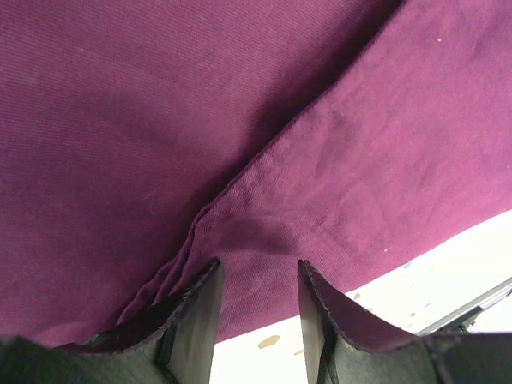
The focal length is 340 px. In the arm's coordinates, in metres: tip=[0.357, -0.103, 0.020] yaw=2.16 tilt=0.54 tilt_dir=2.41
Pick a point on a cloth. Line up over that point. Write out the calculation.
Cloth: at (144, 113)
Going straight down, the gripper lands at: (253, 254)
Gap right in the image ≈ -0.031 m
Gap up in the image ≈ 0.075 m
Image right, in the arm's axes = (cos(yaw), sin(yaw)) = (cos(2.16), sin(2.16)) = (-0.556, 0.831)
Image up, in the arm's axes = (-sin(yaw), cos(yaw)) = (-0.831, -0.556)
Move = gap right × image right + gap up × image up = -0.031 × (-0.556, 0.831) + 0.075 × (-0.831, -0.556) = (-0.045, -0.067) m
Target = tip + move = (0.357, -0.103) + (-0.045, -0.067) = (0.312, -0.170) m
Length of the move = √((-0.045)² + (-0.067)²) = 0.081 m
Already lined up (within 0.02 m)? 0.081 ≥ 0.02, so no
